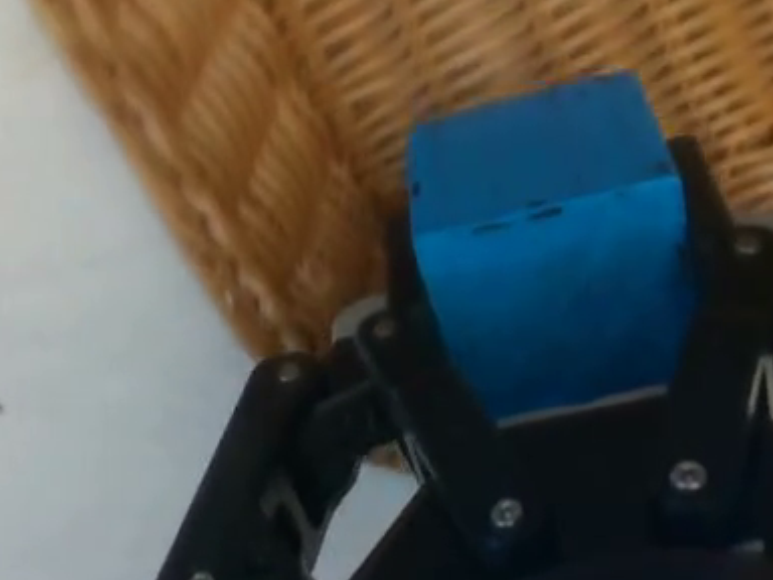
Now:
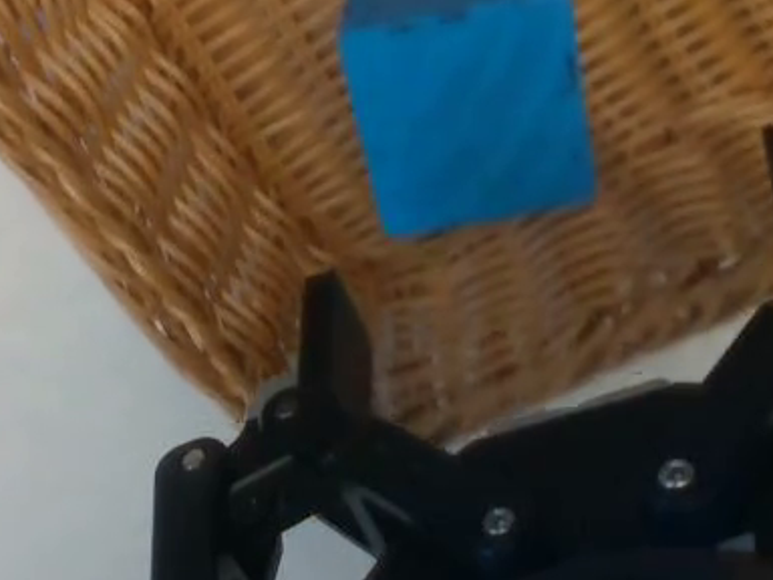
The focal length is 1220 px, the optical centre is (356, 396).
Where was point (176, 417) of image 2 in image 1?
[204, 395]
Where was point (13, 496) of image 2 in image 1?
[15, 468]
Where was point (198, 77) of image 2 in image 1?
[285, 32]
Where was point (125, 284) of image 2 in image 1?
[201, 250]
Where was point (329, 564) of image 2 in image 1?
[347, 559]
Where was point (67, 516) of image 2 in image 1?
[72, 493]
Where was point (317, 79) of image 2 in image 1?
[414, 44]
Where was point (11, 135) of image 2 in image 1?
[100, 76]
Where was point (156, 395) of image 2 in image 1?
[185, 371]
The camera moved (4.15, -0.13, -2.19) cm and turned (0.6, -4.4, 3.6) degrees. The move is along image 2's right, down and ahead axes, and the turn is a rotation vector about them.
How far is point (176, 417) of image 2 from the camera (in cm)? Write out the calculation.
Same point in image 1: (204, 395)
Lens distortion: small
With the camera's turn undone = (204, 395) rotated by (-0.6, 4.4, -3.6) degrees = (299, 414)
Shift in x = 299 - 176 = 123 px
Pixels from centre = 299 - 356 = -57 px
Depth = (focal length * move right - pixels from centre * move ahead) / shift = (1220 * 4.15 - (-57) * (-2.19)) / 123 = (5063 - 124.83) / 123 = 4938.17 / 123 = 40.1 cm
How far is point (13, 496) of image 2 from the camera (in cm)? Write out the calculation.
Same point in image 1: (15, 468)
Lens distortion: small
With the camera's turn undone = (15, 468) rotated by (-0.6, 4.4, -3.6) degrees = (119, 497)
Shift in x = 119 - 13 = 106 px
Pixels from centre = 119 - 356 = -237 px
Depth = (focal length * move right - pixels from centre * move ahead) / shift = (1220 * 4.15 - (-237) * (-2.19)) / 106 = (5063 - 519.03) / 106 = 4543.97 / 106 = 42.9 cm
